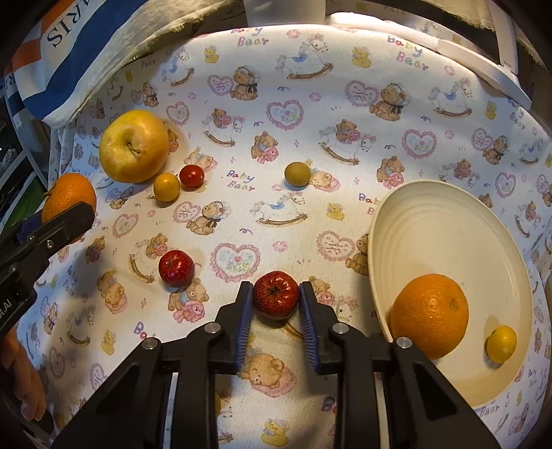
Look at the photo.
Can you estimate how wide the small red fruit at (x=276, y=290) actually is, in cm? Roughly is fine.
3

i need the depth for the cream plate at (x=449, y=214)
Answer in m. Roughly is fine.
0.15

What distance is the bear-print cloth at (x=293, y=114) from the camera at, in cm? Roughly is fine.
18

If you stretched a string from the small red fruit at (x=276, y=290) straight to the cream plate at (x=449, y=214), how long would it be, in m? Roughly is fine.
0.18

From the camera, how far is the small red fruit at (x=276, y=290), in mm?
116

